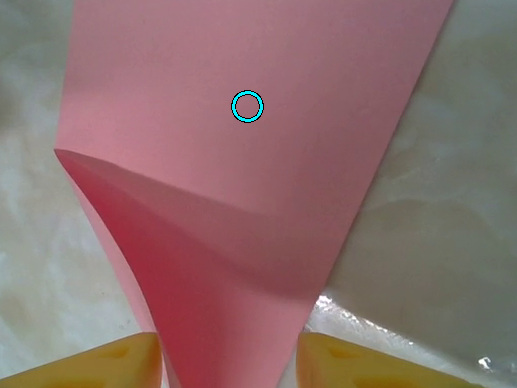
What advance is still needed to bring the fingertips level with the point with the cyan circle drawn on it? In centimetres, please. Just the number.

3.6

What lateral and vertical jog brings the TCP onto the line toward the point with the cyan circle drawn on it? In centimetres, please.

0.5 to the right, then 4.9 up

